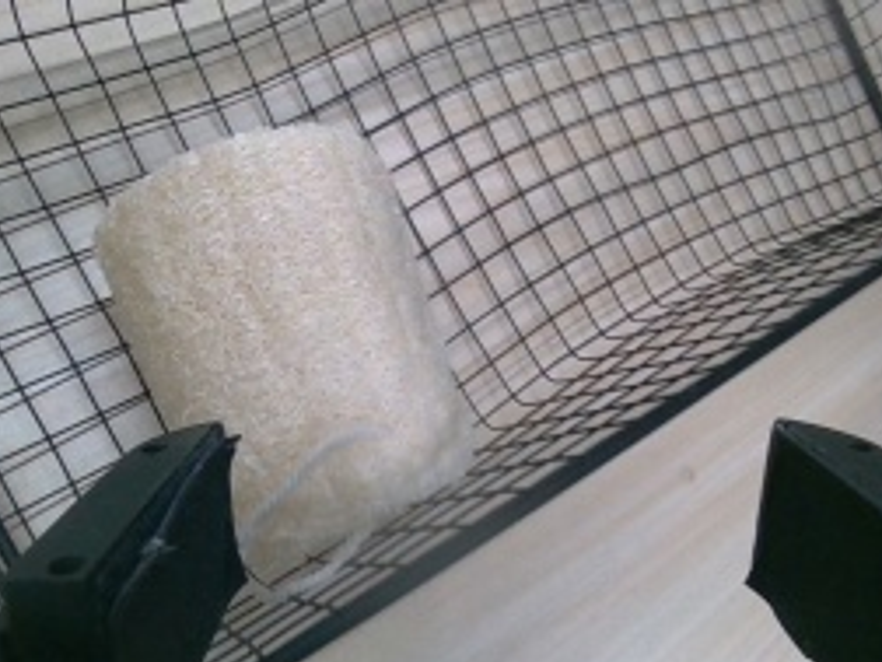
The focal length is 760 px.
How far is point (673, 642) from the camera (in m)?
0.241
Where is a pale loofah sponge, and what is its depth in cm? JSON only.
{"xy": [250, 243], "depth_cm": 13.9}
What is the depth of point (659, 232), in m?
0.259
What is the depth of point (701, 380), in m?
0.149
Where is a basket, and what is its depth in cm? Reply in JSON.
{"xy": [677, 166], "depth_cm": 26.5}
